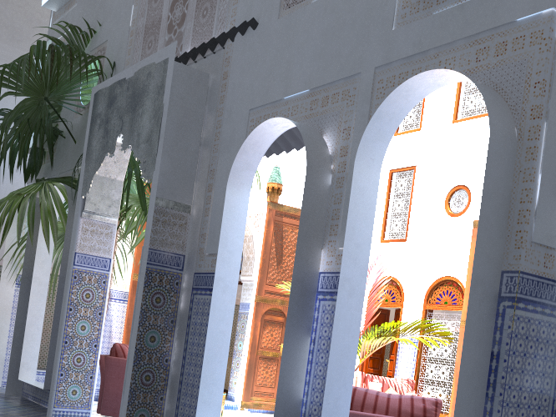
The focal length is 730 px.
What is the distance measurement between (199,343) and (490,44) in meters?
2.13

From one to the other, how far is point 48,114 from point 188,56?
1839 millimetres

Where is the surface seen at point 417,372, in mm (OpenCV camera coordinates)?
(1673, 1964, 8712)

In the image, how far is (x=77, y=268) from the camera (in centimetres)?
503

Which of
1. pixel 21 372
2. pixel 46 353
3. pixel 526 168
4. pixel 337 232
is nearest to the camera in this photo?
pixel 526 168

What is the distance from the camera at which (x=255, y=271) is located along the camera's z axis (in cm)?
873

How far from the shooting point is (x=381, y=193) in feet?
32.6

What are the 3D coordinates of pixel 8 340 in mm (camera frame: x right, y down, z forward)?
(-2631, 1276, 6898)

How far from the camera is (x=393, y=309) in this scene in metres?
12.4

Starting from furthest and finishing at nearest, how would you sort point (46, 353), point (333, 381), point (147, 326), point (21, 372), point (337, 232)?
point (46, 353), point (21, 372), point (147, 326), point (337, 232), point (333, 381)

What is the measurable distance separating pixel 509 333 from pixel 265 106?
196cm

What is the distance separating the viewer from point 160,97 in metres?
4.36

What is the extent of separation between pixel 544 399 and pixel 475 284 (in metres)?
0.50

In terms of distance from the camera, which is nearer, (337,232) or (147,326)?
(337,232)

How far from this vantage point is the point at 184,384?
403 centimetres

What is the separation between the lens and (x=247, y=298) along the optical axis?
8.75 meters

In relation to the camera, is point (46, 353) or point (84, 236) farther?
point (46, 353)

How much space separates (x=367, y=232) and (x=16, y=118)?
3944 millimetres

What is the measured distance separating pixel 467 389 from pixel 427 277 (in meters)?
6.64

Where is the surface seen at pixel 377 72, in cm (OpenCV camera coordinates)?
(42, -57, 330)

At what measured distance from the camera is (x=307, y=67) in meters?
3.72

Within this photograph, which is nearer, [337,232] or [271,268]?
[337,232]

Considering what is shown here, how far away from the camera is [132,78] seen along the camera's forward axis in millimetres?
4750
